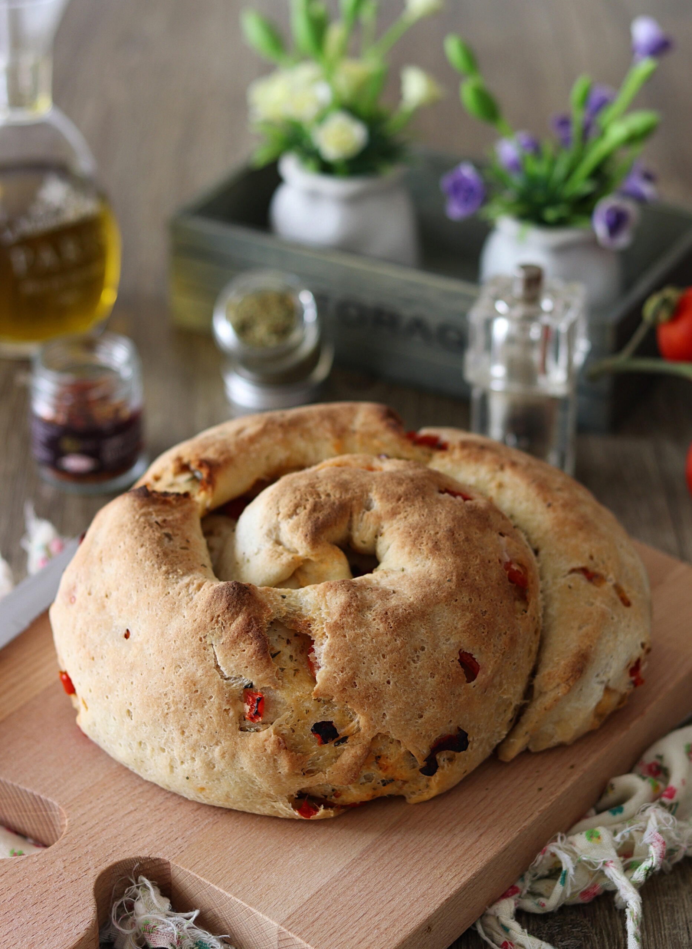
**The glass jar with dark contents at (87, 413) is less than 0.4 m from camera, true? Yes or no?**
no

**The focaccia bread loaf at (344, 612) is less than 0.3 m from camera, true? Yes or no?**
no

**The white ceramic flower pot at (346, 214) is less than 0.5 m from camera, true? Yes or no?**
no

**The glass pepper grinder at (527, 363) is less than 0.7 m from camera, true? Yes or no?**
no

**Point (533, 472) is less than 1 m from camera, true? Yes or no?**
yes

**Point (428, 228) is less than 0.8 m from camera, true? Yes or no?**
no

